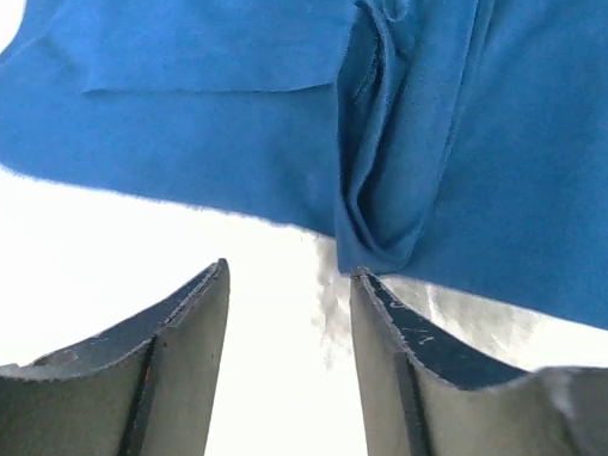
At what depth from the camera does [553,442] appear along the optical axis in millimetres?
33

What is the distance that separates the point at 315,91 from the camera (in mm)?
228

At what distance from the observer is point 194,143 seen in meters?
0.246

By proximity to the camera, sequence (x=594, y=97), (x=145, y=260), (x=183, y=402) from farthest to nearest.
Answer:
(x=145, y=260)
(x=594, y=97)
(x=183, y=402)

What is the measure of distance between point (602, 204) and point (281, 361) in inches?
6.38

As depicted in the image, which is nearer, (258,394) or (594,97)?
(594,97)

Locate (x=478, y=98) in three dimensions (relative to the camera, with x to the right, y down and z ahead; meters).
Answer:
(0.079, -0.059, 0.210)

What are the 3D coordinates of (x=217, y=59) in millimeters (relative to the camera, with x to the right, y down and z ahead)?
(-44, -86, 237)

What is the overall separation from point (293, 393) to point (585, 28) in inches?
8.46

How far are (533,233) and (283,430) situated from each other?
15.1 cm

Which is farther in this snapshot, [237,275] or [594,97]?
[237,275]

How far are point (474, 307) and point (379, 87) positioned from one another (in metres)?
0.110

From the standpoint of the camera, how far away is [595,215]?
7.60 inches

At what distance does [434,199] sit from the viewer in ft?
0.697

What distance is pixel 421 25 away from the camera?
0.216 metres

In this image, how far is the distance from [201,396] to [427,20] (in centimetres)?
19.1

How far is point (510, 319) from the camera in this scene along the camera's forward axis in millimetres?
207

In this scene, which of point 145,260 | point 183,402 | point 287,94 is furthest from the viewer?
point 145,260

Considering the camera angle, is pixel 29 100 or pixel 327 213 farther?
pixel 29 100

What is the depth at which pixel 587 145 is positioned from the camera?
19.6 cm

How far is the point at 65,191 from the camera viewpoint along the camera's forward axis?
0.913 ft

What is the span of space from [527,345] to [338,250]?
9.3 cm

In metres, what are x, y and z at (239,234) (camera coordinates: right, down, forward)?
(-0.034, 0.003, 0.246)
